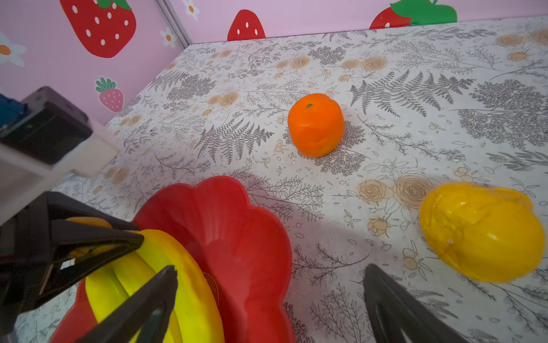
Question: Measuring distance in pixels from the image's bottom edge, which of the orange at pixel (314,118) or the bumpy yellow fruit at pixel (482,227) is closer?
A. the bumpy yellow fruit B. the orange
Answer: A. the bumpy yellow fruit

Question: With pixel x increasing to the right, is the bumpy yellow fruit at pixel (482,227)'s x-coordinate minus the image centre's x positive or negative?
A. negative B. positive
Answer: B. positive

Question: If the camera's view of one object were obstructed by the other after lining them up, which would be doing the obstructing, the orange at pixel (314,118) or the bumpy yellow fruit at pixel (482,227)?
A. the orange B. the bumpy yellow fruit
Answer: B. the bumpy yellow fruit

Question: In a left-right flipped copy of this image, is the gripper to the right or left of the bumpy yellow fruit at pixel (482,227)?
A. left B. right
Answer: B. right

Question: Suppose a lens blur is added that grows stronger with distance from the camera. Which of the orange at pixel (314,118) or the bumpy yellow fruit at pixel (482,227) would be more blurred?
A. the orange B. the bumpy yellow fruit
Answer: A. the orange

